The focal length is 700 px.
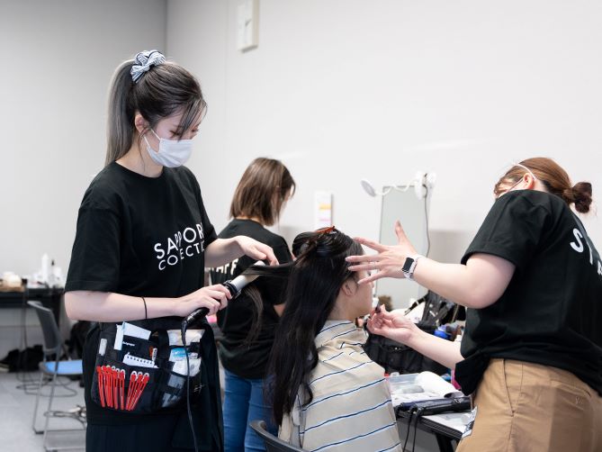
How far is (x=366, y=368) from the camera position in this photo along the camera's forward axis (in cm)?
175

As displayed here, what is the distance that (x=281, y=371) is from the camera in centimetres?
176

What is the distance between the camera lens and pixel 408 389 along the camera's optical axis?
230 centimetres

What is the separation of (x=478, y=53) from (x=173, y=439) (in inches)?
80.1

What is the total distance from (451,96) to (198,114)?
1.67 meters

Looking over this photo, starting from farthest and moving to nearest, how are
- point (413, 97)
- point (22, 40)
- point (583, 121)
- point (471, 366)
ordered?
point (22, 40) > point (413, 97) > point (583, 121) > point (471, 366)

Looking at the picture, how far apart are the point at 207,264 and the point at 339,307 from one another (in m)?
0.39

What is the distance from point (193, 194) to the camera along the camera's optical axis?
1.83 meters

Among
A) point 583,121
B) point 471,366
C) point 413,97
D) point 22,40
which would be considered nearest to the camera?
point 471,366

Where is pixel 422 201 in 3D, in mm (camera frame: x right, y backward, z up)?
(532, -3047, 108)

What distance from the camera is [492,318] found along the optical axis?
148 centimetres

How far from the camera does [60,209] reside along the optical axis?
590 centimetres

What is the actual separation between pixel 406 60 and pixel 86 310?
2238 millimetres

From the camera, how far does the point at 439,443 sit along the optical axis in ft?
7.52

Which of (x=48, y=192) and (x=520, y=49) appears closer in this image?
(x=520, y=49)

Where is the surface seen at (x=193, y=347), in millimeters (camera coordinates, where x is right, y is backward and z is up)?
(-253, -1645, -286)

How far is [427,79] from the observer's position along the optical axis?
124 inches

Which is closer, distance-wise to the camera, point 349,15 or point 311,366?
point 311,366

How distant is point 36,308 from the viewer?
4199 mm

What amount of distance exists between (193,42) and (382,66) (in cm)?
264

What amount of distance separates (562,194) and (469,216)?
47.7 inches

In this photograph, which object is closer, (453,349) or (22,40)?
(453,349)

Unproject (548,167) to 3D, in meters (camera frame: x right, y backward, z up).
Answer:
(0.62, -1.74, 0.15)
